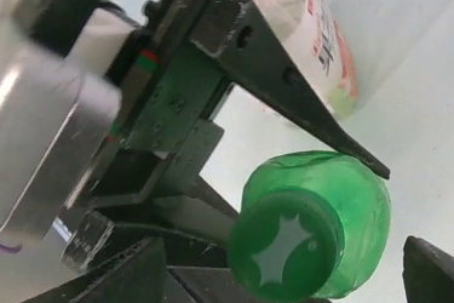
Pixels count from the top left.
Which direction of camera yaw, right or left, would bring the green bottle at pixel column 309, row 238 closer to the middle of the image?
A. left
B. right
B.

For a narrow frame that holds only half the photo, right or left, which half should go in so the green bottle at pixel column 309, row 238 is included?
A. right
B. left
A.

